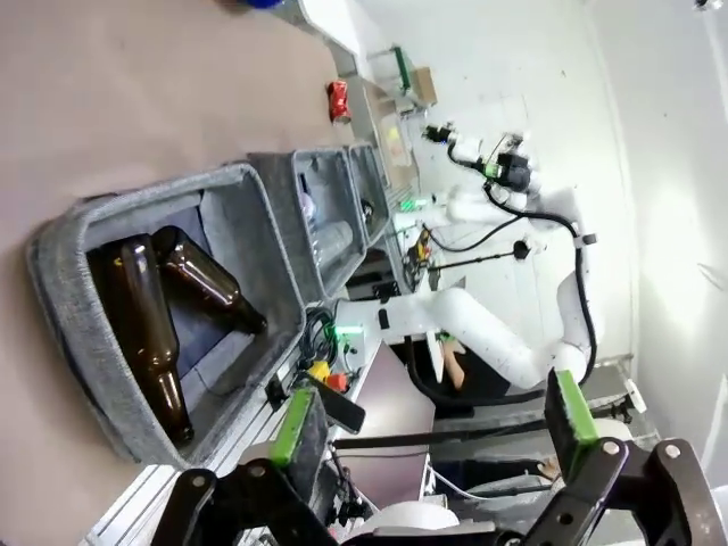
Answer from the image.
How far does the camera sit from the red can at (338, 101)? -> About 1.0 metres
How far does the camera sit from the point at (399, 247)? -> About 2.2 metres
How far does the camera sit from the point at (13, 303)? -> About 0.2 metres
How far does the camera sit from the point at (619, 247)? -> About 3.3 metres
How far does the camera sit from the point at (377, 369)? -> About 1.3 metres
How far does the camera sit from the point at (536, 44)? -> About 3.0 metres
